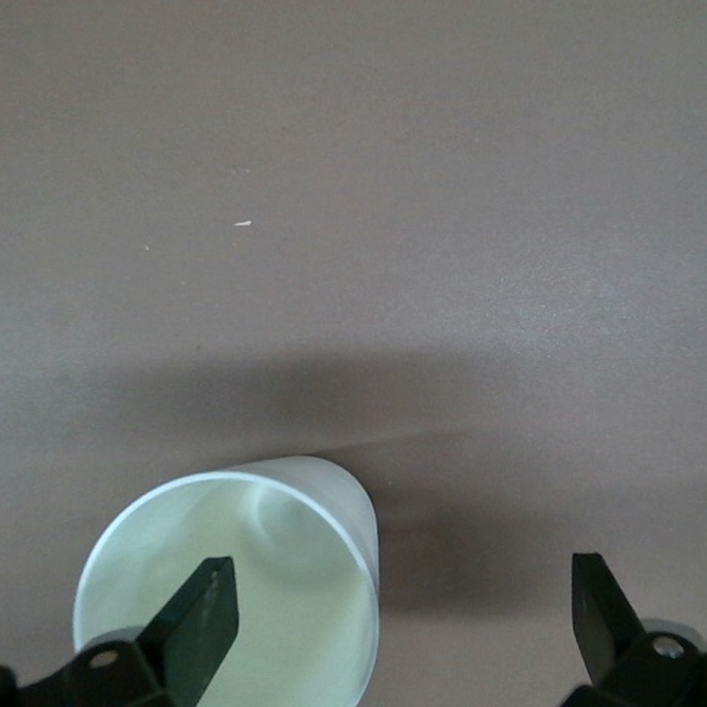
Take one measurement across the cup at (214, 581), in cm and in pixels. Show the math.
True span ≈ 7.4 cm
Edges: (80, 581), (377, 581)
Span in the image = 377 - 80 = 297 px
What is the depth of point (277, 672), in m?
0.174
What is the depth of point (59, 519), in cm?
22.1
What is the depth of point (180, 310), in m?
0.221
